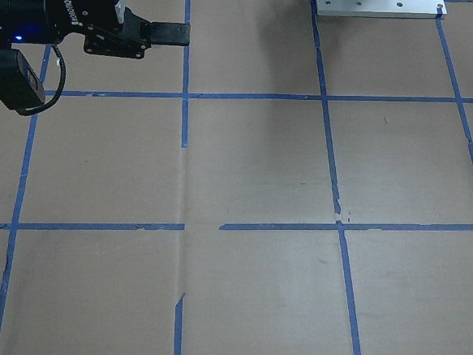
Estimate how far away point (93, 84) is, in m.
0.98
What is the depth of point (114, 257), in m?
0.83
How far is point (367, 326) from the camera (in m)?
0.80
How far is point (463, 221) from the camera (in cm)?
87.6
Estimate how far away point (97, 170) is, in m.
0.90
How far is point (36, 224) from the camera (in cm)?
84.2
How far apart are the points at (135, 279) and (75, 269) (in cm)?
9.1
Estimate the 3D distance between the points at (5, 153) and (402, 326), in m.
0.66
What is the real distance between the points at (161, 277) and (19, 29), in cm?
44.7
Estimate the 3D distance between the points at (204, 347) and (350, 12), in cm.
66.6
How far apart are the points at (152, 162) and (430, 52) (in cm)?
54.9
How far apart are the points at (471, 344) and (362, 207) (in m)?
0.24
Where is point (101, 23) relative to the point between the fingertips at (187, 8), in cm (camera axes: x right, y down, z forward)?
-7.8, 1.2, 0.5
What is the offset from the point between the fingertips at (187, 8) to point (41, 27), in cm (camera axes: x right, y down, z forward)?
-12.1, 2.3, -2.9
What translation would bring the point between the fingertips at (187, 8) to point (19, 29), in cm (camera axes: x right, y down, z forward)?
-14.1, 2.4, -2.7
